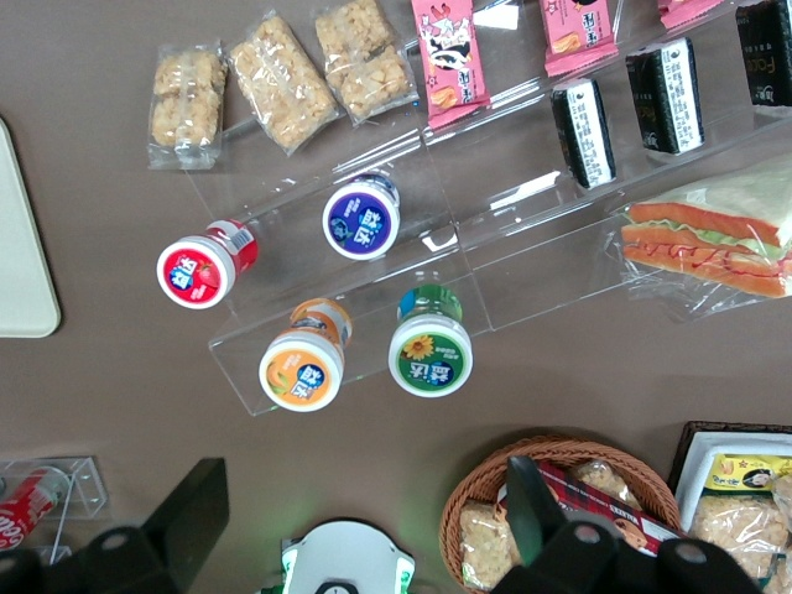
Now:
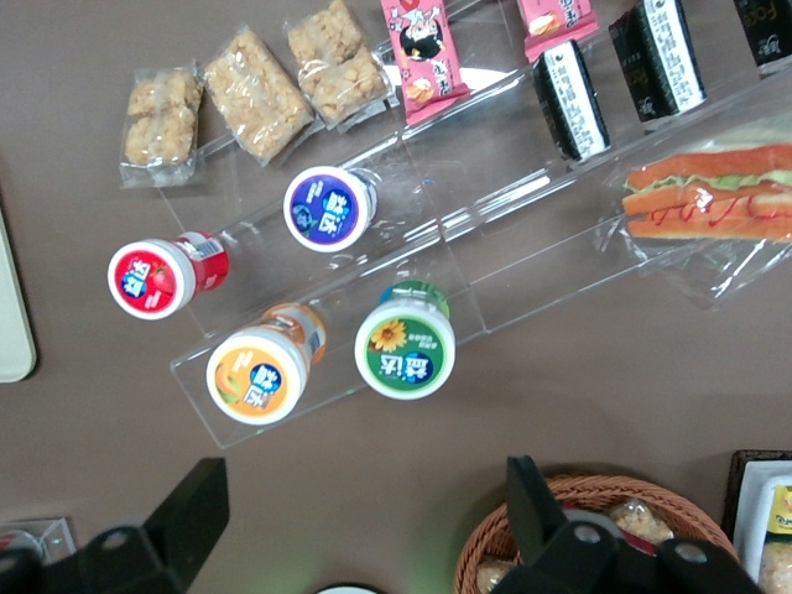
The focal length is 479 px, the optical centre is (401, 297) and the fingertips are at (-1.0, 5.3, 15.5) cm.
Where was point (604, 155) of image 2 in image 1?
[609, 185]
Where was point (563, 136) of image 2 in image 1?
[575, 165]
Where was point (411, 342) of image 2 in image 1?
[437, 353]
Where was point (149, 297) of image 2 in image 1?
[195, 290]
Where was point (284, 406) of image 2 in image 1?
[324, 398]
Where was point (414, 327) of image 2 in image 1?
[440, 342]
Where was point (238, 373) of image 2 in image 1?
[287, 370]
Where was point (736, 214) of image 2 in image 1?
[714, 263]
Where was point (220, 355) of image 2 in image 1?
[272, 355]
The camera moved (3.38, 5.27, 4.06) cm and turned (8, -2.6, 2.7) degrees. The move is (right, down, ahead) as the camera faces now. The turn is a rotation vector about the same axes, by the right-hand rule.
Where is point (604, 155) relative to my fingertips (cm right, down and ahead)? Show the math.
Match in image 1: (609, 185)
Lens distortion: small
With the camera's turn undone = (609, 185) rotated by (-8, 2.6, -2.7) degrees = (626, 242)
Shift in y = 242 - 155 = 87 px
Pixels from centre = 242 - 297 = -55 px
Depth = (focal length * move down - pixels from centre * move ahead) / shift = (479 * 5.27 - (-55) * 4.06) / 87 = (2524.33 - (-223.3)) / 87 = 2747.63 / 87 = 31.6 cm
Right of the camera: about 13.5 cm
Down from the camera: about -9.5 cm
Offset = (right, down, depth) - fingertips = (13.5, -9.5, 31.6) - (-1.0, 5.3, 15.5) = (14.5, -14.8, 16.1) cm
Is that point where the fingertips would close? no
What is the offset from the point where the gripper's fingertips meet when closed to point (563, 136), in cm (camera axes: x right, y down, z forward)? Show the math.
Match in image 1: (575, 165)
Lens distortion: small
With the camera's turn undone = (575, 165) rotated by (-8, 2.6, -2.7) degrees = (590, 225)
Shift in y = 225 - 136 = 89 px
Pixels from centre = 225 - 297 = -72 px
Depth = (focal length * move down - pixels from centre * move ahead) / shift = (479 * 5.27 - (-72) * 4.06) / 89 = (2524.33 - (-292.32)) / 89 = 2816.65 / 89 = 31.6 cm
Right of the camera = (x - centre x) * depth / focal length = (563 - 401) * 31.6 / 479 = 10.7 cm
Down from the camera = (y - centre y) * depth / focal length = (136 - 297) * 31.6 / 479 = -10.6 cm
Offset = (right, down, depth) - fingertips = (10.7, -10.6, 31.6) - (-1.0, 5.3, 15.5) = (11.7, -15.9, 16.1) cm
Is that point where the fingertips would close? no
